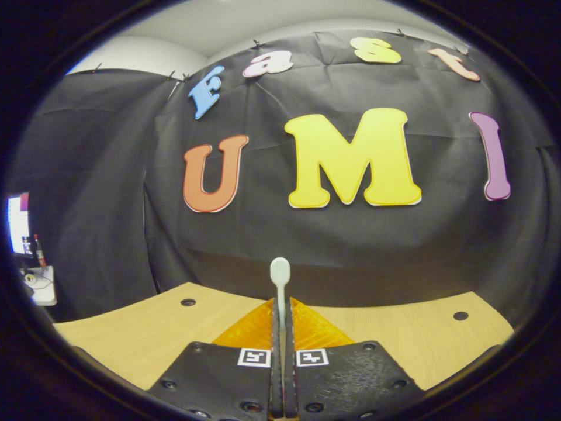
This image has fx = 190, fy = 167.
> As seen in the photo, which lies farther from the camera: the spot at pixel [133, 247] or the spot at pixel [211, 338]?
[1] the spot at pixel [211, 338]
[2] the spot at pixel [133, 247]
[2] the spot at pixel [133, 247]
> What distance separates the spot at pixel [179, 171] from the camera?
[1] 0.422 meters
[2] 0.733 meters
[2] 0.733 meters
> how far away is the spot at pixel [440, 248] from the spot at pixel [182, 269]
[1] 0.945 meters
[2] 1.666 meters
[1] 0.945 meters
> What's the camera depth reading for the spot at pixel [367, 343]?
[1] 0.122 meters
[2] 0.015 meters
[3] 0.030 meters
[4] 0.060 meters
[4] 0.060 meters
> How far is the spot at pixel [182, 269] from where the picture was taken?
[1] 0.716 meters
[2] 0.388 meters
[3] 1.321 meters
[1] 0.716 meters
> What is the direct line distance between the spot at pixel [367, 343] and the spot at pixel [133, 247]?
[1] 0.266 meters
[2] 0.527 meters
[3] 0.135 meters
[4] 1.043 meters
[4] 1.043 meters
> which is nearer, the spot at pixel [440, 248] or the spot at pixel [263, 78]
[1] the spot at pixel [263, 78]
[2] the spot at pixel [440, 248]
[2] the spot at pixel [440, 248]
